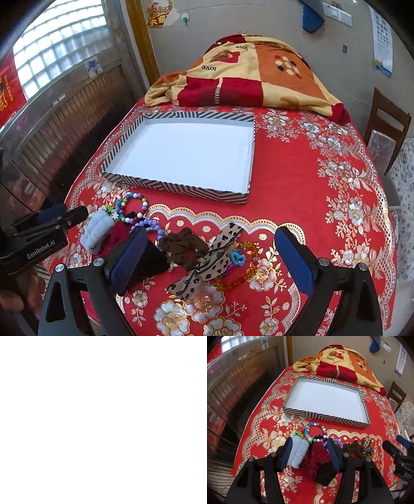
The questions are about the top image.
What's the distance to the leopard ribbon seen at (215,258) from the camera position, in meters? around 0.178 meters
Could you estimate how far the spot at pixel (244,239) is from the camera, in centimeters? around 22.8 centimeters
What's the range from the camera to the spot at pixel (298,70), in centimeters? around 44.2 centimeters
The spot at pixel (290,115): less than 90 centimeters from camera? yes
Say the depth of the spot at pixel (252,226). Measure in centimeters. around 23.8 centimeters
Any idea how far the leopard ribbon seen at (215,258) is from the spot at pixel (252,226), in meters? around 0.089 meters
